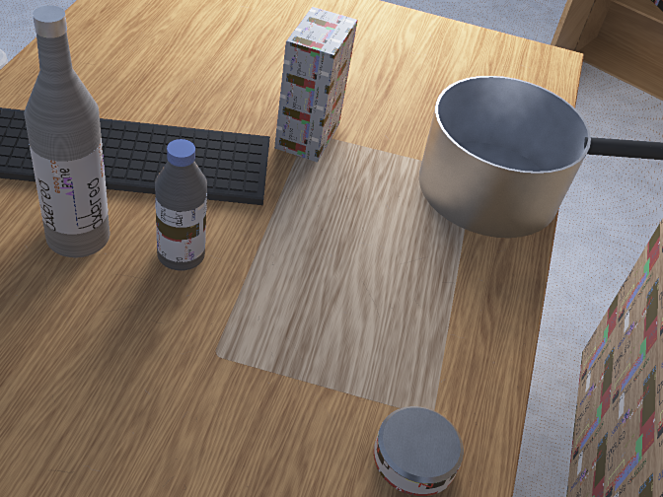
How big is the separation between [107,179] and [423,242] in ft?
1.354

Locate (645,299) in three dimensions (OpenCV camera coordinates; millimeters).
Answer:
(585, 95, 1545)

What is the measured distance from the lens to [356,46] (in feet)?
4.399

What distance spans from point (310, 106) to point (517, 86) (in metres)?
0.291

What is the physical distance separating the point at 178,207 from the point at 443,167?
35.4cm

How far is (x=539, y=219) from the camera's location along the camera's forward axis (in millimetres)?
1061

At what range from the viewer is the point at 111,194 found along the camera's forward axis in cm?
102.9

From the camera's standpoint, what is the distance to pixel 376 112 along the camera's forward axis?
1222 millimetres

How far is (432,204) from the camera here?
1090 mm

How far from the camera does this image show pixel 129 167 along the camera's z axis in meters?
1.044

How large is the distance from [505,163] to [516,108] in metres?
0.077

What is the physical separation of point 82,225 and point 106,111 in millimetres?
285

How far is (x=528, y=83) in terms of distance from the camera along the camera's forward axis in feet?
3.671

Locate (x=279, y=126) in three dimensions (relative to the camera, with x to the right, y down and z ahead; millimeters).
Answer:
(-71, -166, 1104)

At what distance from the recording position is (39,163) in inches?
33.47

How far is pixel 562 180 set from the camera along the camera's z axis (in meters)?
1.019

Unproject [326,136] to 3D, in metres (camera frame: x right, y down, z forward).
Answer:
(-0.008, -0.155, 1.122)
